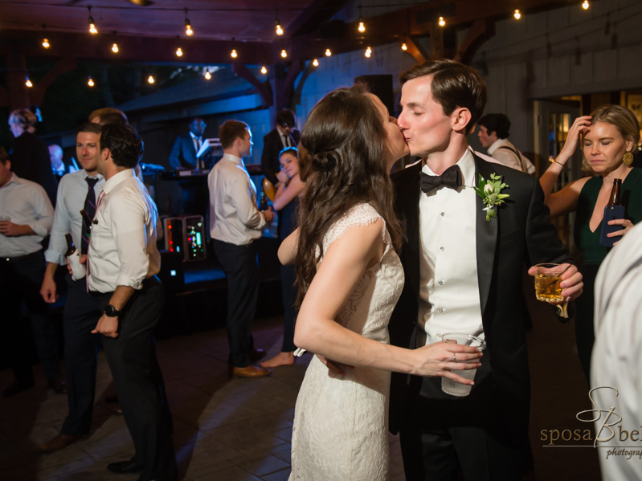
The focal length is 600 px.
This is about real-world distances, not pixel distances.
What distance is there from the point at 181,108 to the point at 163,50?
4992mm

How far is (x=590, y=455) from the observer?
3.14m

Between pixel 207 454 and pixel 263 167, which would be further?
pixel 263 167

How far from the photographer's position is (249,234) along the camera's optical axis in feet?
15.0

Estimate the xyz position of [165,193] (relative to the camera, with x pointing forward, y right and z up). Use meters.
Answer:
(9.67, -2.49, 0.76)

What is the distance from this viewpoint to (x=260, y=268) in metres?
7.69

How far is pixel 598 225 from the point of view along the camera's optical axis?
2682 mm

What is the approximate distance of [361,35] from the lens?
9525mm

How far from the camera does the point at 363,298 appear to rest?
1553mm

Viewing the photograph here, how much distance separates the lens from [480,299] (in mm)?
1839

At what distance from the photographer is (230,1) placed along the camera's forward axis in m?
9.22

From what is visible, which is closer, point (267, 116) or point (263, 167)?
point (263, 167)

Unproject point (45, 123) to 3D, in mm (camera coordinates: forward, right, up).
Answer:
(22964, -10492, 4467)

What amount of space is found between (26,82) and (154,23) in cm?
224

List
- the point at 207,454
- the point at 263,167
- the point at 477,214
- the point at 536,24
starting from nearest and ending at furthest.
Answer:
the point at 477,214 < the point at 207,454 < the point at 263,167 < the point at 536,24

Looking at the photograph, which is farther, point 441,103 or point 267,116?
point 267,116

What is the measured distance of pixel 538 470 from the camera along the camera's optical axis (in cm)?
298

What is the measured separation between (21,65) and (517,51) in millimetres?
7390

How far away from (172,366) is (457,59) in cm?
600

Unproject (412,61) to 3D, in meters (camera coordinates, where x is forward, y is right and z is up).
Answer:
(9.85, 1.50, 2.92)

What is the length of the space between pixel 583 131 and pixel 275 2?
8175 mm

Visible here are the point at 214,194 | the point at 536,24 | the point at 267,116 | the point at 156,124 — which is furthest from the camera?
the point at 156,124

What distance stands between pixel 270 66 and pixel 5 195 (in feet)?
26.0
